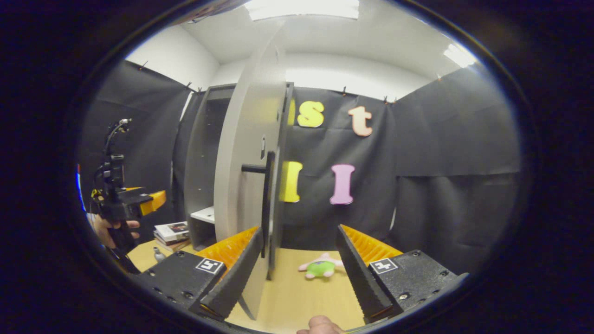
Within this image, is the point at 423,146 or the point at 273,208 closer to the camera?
the point at 273,208

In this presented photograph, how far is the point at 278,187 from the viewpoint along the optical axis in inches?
18.13

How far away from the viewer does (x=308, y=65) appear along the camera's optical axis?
1.046 meters

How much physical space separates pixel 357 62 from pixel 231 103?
62.03 inches

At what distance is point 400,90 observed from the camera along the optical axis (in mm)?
941

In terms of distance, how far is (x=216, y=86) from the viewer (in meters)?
0.449

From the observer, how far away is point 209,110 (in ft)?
1.674

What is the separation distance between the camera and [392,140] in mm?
905

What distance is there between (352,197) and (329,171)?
24.6cm

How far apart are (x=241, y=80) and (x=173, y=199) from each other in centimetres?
118.0

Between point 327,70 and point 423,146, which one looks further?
point 327,70

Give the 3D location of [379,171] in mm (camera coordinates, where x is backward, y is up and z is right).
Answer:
(-900, -11, 543)

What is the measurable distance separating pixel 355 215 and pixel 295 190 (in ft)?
1.474

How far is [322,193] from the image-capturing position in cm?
93.4

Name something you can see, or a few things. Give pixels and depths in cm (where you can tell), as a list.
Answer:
- bottle (159,254)
- stacked books (172,230)
- counter (302,292)
- cabinet door (250,185)
- plush toy (321,267): 55.3 cm

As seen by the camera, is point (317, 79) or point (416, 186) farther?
point (317, 79)

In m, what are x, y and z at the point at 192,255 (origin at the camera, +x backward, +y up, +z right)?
(-0.065, -0.065, -0.071)

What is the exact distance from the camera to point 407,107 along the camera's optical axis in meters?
0.763
